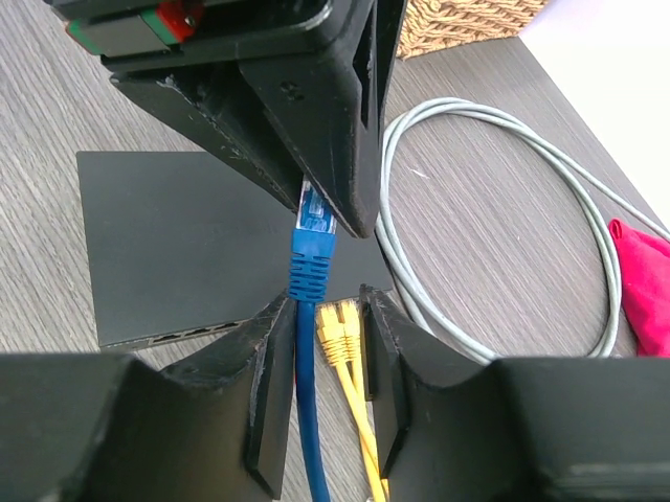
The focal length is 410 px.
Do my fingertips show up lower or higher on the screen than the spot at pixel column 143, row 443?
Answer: The fingertips are higher in the image.
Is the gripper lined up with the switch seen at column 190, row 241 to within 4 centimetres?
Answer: no
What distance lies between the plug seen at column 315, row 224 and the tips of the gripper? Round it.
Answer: My estimate: 3 centimetres.
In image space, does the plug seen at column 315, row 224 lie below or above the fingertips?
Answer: The plug seen at column 315, row 224 appears above the fingertips in the image.
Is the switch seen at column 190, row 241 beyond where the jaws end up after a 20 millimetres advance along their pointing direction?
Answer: yes
